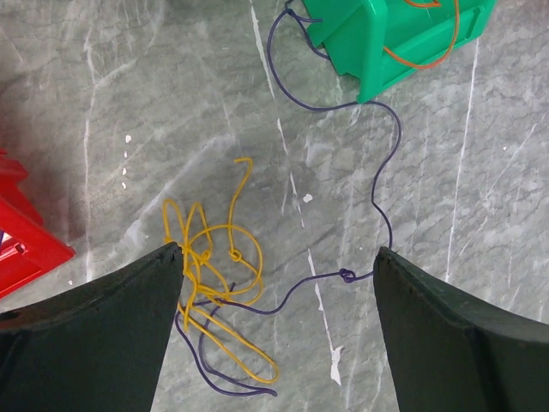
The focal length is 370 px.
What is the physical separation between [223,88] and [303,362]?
0.209m

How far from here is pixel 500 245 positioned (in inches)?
13.19

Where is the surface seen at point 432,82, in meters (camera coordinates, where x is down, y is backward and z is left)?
(-0.104, -0.305, -0.134)

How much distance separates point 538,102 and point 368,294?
0.252m

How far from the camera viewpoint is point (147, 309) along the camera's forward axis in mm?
114

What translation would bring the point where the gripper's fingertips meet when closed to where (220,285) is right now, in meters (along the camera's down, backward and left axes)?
(0.037, -0.111, 0.039)

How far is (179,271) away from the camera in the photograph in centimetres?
14.5

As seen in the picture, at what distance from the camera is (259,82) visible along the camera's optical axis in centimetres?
26.1

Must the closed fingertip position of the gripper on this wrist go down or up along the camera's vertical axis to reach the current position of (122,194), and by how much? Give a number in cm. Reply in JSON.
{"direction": "up", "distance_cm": 2.6}

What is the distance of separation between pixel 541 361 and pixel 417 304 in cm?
4.8

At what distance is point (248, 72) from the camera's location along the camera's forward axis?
0.259 m

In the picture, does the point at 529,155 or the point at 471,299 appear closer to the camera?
the point at 471,299

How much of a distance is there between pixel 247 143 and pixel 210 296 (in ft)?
0.351

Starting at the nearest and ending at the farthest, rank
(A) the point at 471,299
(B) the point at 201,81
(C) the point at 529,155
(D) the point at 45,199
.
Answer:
(A) the point at 471,299 < (D) the point at 45,199 < (B) the point at 201,81 < (C) the point at 529,155

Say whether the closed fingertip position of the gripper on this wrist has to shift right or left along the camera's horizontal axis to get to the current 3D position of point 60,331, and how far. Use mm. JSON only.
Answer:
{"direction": "left", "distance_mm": 43}

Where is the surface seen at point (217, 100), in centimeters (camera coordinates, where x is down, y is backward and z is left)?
(-7.1, -25.3, 3.8)

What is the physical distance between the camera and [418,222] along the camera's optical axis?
1.005 feet

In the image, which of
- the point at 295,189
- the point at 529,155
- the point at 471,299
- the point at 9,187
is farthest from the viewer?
the point at 529,155

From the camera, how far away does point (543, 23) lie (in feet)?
1.113

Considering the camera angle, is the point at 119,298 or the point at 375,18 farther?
the point at 375,18

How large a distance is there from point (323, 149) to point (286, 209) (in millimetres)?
53

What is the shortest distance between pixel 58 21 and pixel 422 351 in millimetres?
257

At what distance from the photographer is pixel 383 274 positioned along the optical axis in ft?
0.427

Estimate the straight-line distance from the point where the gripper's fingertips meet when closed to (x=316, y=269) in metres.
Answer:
0.139

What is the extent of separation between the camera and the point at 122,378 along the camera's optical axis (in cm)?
9.7

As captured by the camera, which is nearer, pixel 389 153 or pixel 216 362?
pixel 216 362

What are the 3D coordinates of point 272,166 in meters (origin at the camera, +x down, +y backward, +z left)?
(-0.029, -0.267, 0.001)
